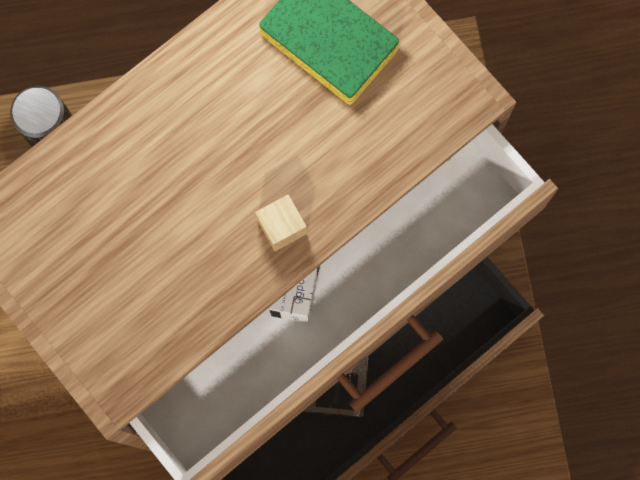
Quick one: the sponge seen at <331, 42> or the can seen at <38, 113>, which is farther out from the camera?
can

what is distance of the cube seen at <281, 222> to the camera
Give it in cm. Digits only.
114.0

For this photo, is the surface at <9, 5> or the surface at <299, 299> closer to the camera?
surface at <299, 299>

Quick check: how far is the can seen at <38, 113> from the surface at <9, 5>? Give it in cm. Digits only.
98.5

the depth at the surface at <361, 354>? Give it in cm. Digits only.
117.7

Based on this photo, what's the distance between the sponge seen at <331, 42> and the cube seen at <281, 222>? Give it in cm. Digits only.
17.1

Which lies at the greater depth: the surface at <637, 321> or the surface at <409, 162>?
surface at <637, 321>

